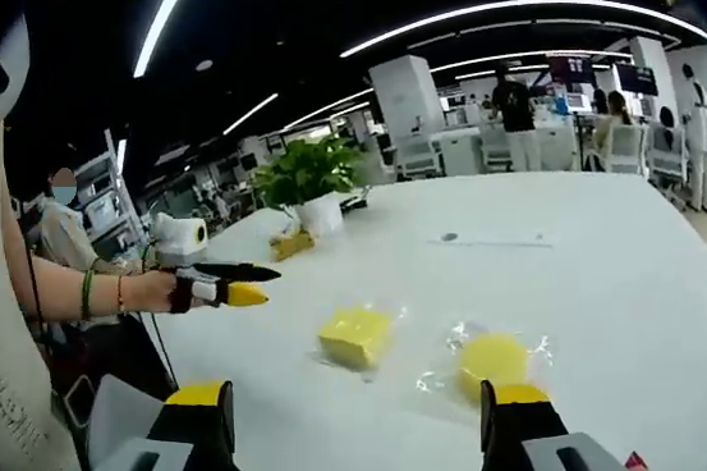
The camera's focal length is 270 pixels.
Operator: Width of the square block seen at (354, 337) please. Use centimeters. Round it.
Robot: 10 cm
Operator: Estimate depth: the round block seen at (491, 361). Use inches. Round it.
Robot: 10 in
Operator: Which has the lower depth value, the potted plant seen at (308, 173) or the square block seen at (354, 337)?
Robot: the square block
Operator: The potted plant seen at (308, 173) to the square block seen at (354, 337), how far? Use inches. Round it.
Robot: 22 in
